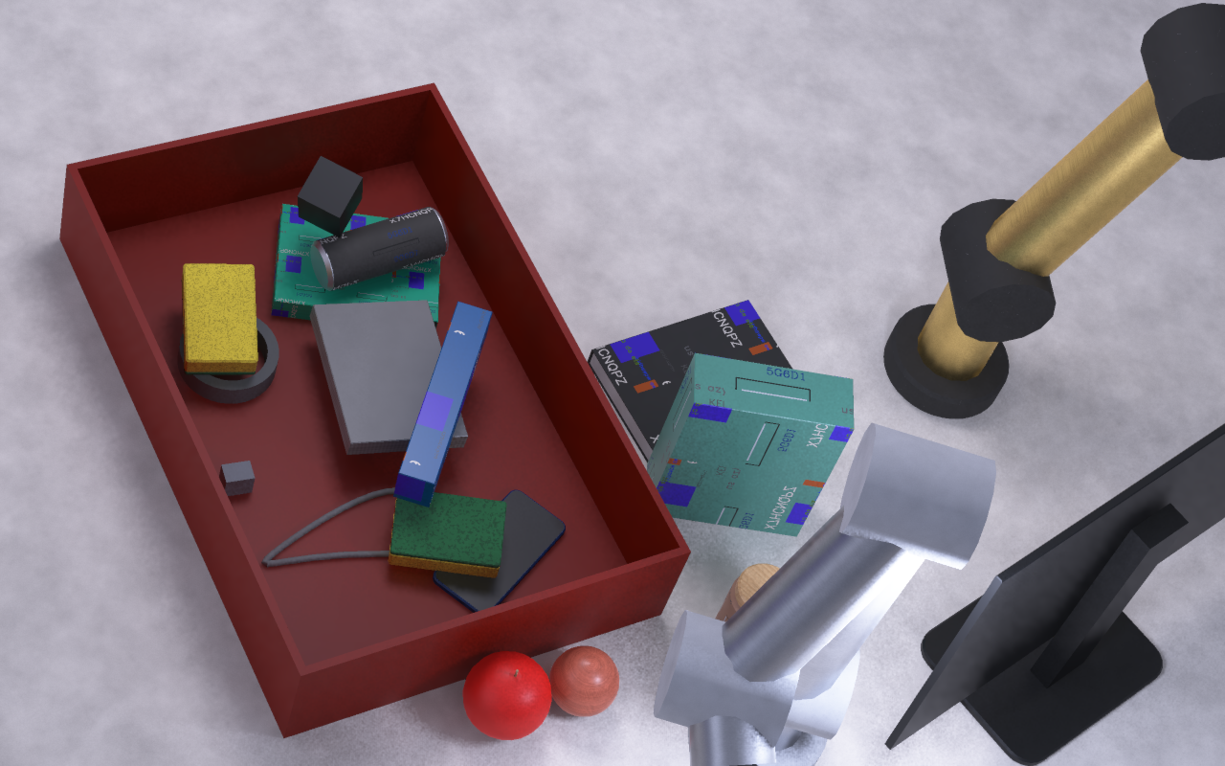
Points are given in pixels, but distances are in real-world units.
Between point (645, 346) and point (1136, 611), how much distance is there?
1.886 feet

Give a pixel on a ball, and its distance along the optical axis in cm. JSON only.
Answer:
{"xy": [584, 681], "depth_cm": 249.1}

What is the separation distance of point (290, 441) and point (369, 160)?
0.362 m

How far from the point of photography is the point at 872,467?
2.093m

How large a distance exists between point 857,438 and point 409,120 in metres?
0.576

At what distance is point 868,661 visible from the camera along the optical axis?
2.648 metres

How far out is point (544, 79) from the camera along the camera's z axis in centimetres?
299.2

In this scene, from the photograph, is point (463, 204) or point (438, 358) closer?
point (438, 358)

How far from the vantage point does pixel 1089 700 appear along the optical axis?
2.669m

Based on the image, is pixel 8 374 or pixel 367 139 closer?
pixel 8 374

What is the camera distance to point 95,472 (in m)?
2.573

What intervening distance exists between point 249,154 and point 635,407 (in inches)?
18.57

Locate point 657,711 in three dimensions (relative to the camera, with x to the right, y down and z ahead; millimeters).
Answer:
(37, 272, 2219)

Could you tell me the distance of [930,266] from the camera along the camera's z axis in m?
2.963

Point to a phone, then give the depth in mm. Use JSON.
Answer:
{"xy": [517, 554], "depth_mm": 2614}

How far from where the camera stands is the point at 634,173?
2.943 m

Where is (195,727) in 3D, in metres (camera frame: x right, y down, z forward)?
(-0.380, 0.314, 2.444)

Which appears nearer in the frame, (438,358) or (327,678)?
(327,678)

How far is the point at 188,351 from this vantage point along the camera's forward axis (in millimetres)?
2603
